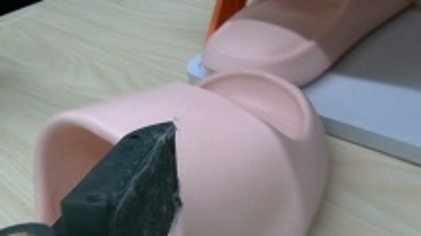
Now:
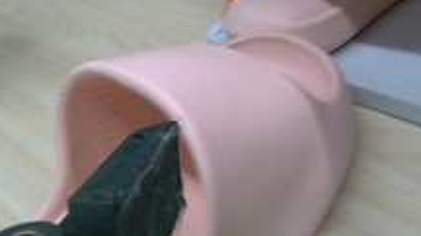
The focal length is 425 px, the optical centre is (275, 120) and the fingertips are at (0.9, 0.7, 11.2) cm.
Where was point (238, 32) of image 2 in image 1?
[216, 68]
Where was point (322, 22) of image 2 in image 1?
[297, 56]
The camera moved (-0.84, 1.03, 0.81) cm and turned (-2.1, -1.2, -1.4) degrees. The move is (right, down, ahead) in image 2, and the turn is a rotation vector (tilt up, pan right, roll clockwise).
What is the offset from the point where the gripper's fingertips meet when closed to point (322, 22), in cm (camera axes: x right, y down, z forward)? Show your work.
In image 1: (297, 56)
Lens distortion: small
With the camera's turn undone = (297, 56) rotated by (2.1, 1.2, 1.4) degrees = (308, 41)
Disparity in y = 41 - 22 = 19 px
Pixels from centre = 41 - 120 = -79 px
Depth = (focal length × move down - pixels from centre × move ahead) / disparity = (425 × 1.03 - (-79) × 0.81) / 19 = (437.75 - (-63.99)) / 19 = 501.74 / 19 = 26.4 cm
Right of the camera = (x - centre x) × depth / focal length = (322 - 275) × 26.4 / 425 = 2.9 cm
Down from the camera = (y - centre y) × depth / focal length = (22 - 120) × 26.4 / 425 = -6.1 cm
Offset = (right, down, depth) - fingertips = (2.9, -6.1, 26.4) - (0.9, 0.7, 11.2) = (2.0, -6.8, 15.2) cm
Would the fingertips close on that exact spot? no
